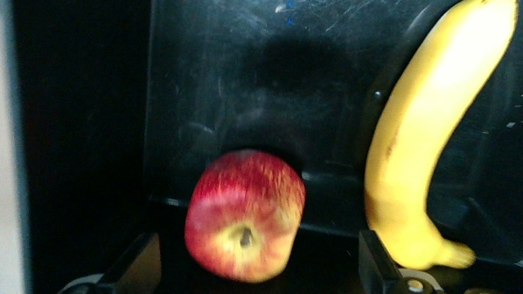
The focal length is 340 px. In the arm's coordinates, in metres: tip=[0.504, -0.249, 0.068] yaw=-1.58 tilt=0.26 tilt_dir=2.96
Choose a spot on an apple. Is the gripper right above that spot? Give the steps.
Apple: pixel (246, 214)
Going straight down, the gripper lands at: (264, 218)
Gap right in the picture ≈ -0.010 m
Gap up in the picture ≈ 0.002 m
Picture right, in the arm's axes = (cos(yaw), sin(yaw)) = (cos(-1.58), sin(-1.58)) = (-0.009, -1.000)
Picture up, in the arm's axes = (-sin(yaw), cos(yaw)) = (1.000, -0.009)
Move = gap right × picture right + gap up × picture up = -0.010 × (-0.009, -1.000) + 0.002 × (1.000, -0.009) = (0.002, 0.010) m
New position = tip + move = (0.504, -0.249) + (0.002, 0.010) = (0.506, -0.239) m
Distance to move = √(0.002² + 0.010²) = 0.010 m
Lined up (within 0.02 m)? 0.010 < 0.02, so yes
